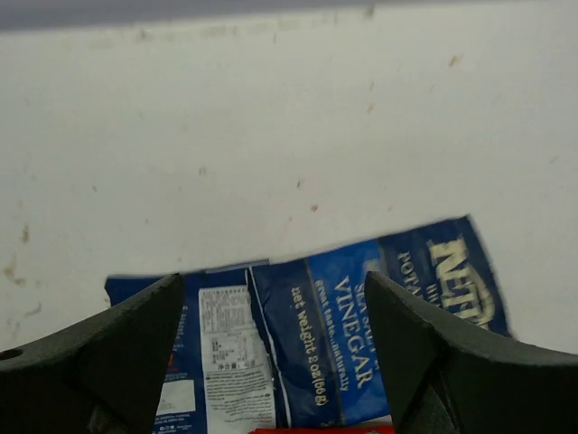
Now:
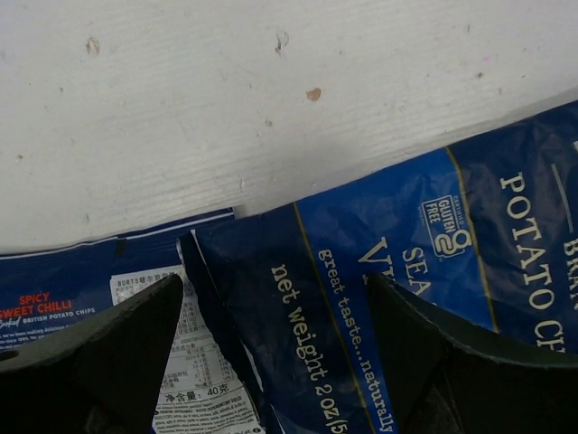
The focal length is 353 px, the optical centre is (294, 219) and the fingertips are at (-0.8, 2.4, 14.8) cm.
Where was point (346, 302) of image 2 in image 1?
[329, 311]
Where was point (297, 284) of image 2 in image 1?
[304, 298]
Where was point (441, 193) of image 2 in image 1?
[373, 258]
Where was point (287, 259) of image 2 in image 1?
[300, 284]
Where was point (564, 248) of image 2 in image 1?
[427, 288]
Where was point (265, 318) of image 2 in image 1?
[284, 317]
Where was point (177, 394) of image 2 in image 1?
[225, 364]
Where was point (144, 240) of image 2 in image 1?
[216, 273]
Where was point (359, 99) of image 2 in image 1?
[336, 212]
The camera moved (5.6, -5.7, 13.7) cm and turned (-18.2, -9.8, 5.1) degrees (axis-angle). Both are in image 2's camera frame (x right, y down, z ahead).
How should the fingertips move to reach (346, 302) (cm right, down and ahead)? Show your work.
Same point in image 1: (329, 311)
Lens distortion: small
With the camera's turn undone = (329, 311) rotated by (18.2, 9.8, -5.1) degrees = (393, 192)
Disparity in y = 192 - 302 = -110 px
Pixels from centre = 192 - 219 = -27 px
Depth = (focal length * move down - pixels from centre * move ahead) / disparity = (353 * (-5.7) - (-27) * 13.7) / (-110) = (-2012.1 - (-369.9)) / (-110) = -1642.2 / (-110) = 14.9 cm
Right of the camera = (x - centre x) * depth / focal length = (346 - 294) * 14.9 / 353 = 2.2 cm
Down from the camera = (y - centre y) * depth / focal length = (302 - 219) * 14.9 / 353 = 3.5 cm
Offset = (right, down, depth) - fingertips = (2.2, 3.5, 14.9) - (-0.8, 2.4, 14.8) = (3.0, 1.1, 0.1) cm
Would closing now pinch that exact spot? maybe
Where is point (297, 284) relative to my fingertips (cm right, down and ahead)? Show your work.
Same point in image 1: (304, 298)
Lens distortion: small
With the camera's turn undone = (304, 298) rotated by (18.2, 9.8, -5.1) degrees = (367, 181)
Disparity in y = 181 - 284 = -103 px
Pixels from centre = 181 - 219 = -38 px
Depth = (focal length * move down - pixels from centre * move ahead) / disparity = (353 * (-5.7) - (-38) * 13.7) / (-103) = (-2012.1 - (-520.6)) / (-103) = -1491.5 / (-103) = 14.5 cm
Right of the camera = (x - centre x) * depth / focal length = (297 - 294) * 14.5 / 353 = 0.1 cm
Down from the camera = (y - centre y) * depth / focal length = (284 - 219) * 14.5 / 353 = 2.7 cm
Offset = (right, down, depth) - fingertips = (0.1, 2.7, 14.5) - (-0.8, 2.4, 14.8) = (0.9, 0.3, -0.3) cm
Would closing now pinch that exact spot? yes
